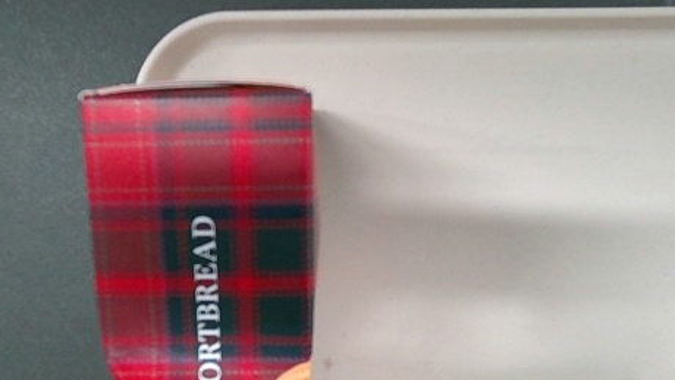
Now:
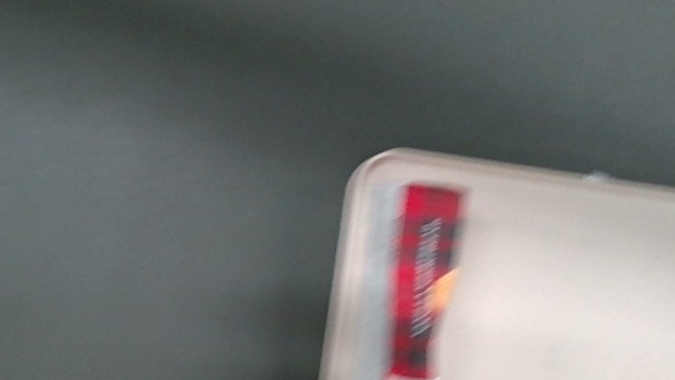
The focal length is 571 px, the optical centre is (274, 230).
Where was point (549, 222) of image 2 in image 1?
[578, 129]
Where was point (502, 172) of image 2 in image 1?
[459, 34]
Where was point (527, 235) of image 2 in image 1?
[532, 165]
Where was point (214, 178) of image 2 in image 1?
out of view
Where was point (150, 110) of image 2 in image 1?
out of view
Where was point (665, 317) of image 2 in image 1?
out of view
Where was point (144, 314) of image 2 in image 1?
out of view
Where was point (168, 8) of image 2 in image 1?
out of view
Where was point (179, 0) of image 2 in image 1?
out of view
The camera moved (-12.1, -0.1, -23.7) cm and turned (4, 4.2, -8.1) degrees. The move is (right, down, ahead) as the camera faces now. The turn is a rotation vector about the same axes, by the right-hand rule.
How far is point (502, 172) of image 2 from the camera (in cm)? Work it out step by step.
Match in image 1: (459, 34)
Lens distortion: small
Corrected for the turn = (459, 34) rotated by (-4, -4.2, 8.1) degrees = (433, 105)
Shift in x = 433 - 502 = -69 px
Pixels from centre = 433 - 274 = 159 px
Depth = (focal length * move right - pixels from centre * move ahead) / shift = (571 * (-12.1) - 159 * (-23.7)) / (-69) = (-6909.1 - (-3768.3)) / (-69) = -3140.8 / (-69) = 45.5 cm
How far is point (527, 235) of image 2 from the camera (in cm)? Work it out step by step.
Match in image 1: (532, 165)
Lens distortion: small
Corrected for the turn = (532, 165) rotated by (-4, -4.2, 8.1) degrees = (486, 239)
Shift in x = 486 - 527 = -41 px
Pixels from centre = 486 - 274 = 212 px
Depth = (focal length * move right - pixels from centre * move ahead) / shift = (571 * (-12.1) - 212 * (-23.7)) / (-41) = (-6909.1 - (-5024.4)) / (-41) = -1884.7 / (-41) = 46.0 cm
